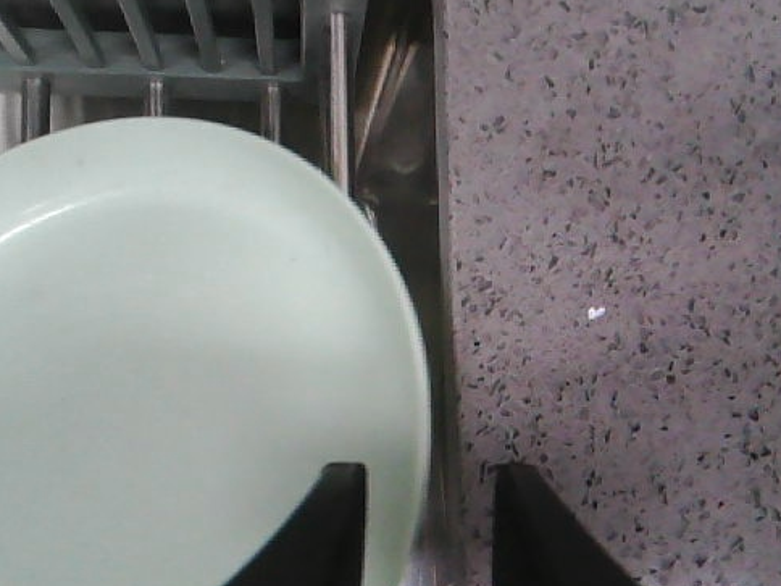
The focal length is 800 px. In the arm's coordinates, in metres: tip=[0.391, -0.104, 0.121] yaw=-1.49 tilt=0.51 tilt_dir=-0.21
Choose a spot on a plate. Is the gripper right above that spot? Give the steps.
Plate: at (168, 325)
Where the gripper would land: (391, 486)
Gap right in the image ≈ -0.054 m
Gap up in the image ≈ 0.037 m
Image right, in the arm's axes = (cos(yaw), sin(yaw)) = (cos(-1.49), sin(-1.49)) = (0.081, -0.997)
Image up, in the arm's axes = (-sin(yaw), cos(yaw)) = (0.997, 0.081)
Move = gap right × image right + gap up × image up = -0.054 × (0.081, -0.997) + 0.037 × (0.997, 0.081) = (0.033, 0.057) m
New position = tip + move = (0.391, -0.104) + (0.033, 0.057) = (0.424, -0.047) m
Length of the move = √(0.033² + 0.057²) = 0.066 m
Lined up (within 0.02 m)? 0.066 ≥ 0.02, so no
